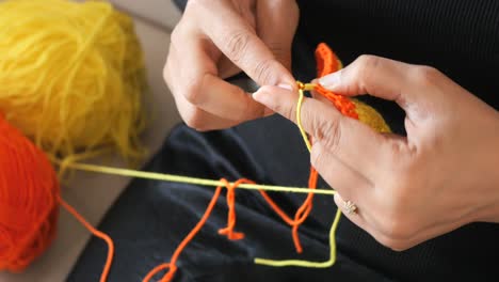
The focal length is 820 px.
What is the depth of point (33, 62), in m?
0.52
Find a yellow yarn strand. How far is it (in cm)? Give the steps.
Pixel: (190, 179)
Opposite edges: (66, 165), (333, 192)
Size in pixels = √((333 - 66)² + (192 - 165)²) = 268 px
Actual size ≈ 16.0 cm
Distance from the camera = focal length × actual size / size in pixels = 820 × 16.0 / 268 = 49.0 cm
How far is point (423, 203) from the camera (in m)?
0.33
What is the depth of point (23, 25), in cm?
52.4
